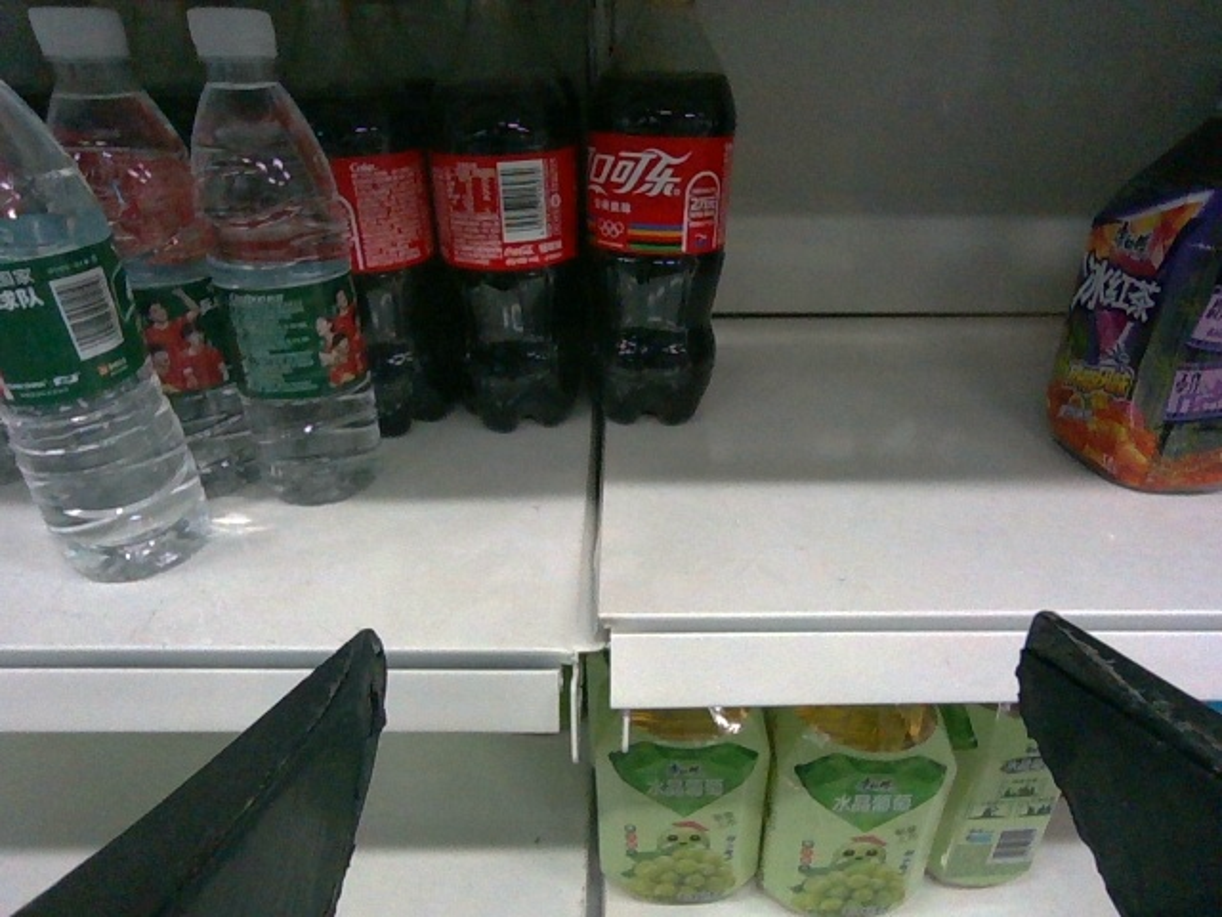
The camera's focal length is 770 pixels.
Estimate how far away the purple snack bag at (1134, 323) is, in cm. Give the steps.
Actual size ~ 15.1 cm
Opposite edges: (1134, 176), (1134, 488)
Size in pixels = 488 - 176 = 312 px
Distance = focal length * actual size / size in pixels = 770 * 15.1 / 312 = 37.3 cm
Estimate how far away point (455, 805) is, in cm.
52.1
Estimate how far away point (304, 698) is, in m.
0.083
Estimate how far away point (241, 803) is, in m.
0.068
